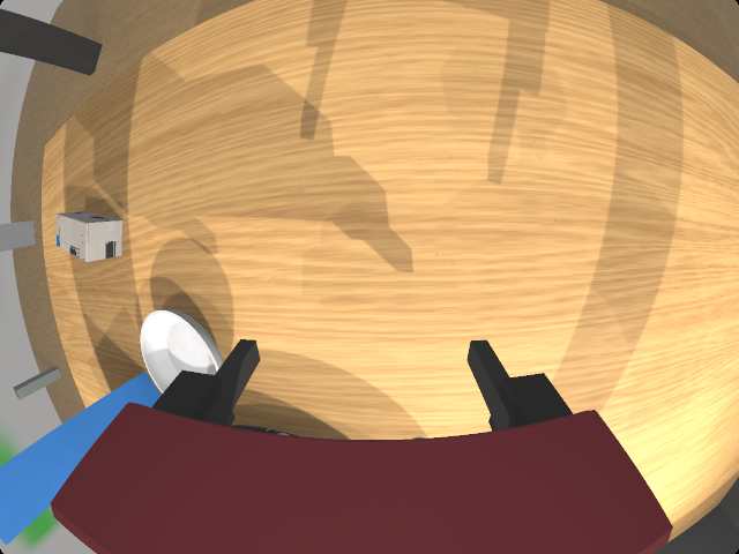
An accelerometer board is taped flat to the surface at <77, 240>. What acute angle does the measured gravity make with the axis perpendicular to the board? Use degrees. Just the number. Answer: 0
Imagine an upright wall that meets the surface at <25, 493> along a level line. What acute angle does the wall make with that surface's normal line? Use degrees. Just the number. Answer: 90
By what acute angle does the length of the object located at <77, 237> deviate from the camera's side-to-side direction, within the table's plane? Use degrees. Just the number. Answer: 12
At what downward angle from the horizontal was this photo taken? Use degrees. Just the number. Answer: 77
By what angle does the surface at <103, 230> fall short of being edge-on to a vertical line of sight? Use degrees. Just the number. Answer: 0
